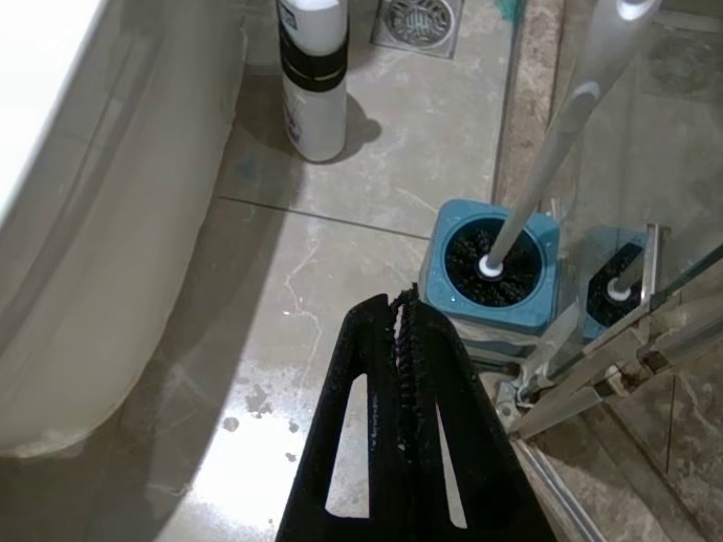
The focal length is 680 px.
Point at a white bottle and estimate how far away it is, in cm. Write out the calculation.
Location: (313, 69)
Endpoints: (280, 68), (347, 68)
Span in pixels = 347 - 280 = 67 px
Physical span ≈ 6.0 cm
Depth = focal length · physical span / span in pixels = 680 · 6.0 / 67 = 60.9 cm
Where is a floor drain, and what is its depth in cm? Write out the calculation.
Location: (422, 15)
Endpoints: (377, 11), (459, 25)
Span in pixels = √((459 - 377)² + (25 - 11)²) = 83 px
Physical span ≈ 9.6 cm
Depth = focal length · physical span / span in pixels = 680 · 9.6 / 83 = 78.7 cm
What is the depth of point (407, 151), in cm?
74.2
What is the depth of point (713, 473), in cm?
61.6
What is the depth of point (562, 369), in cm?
48.6
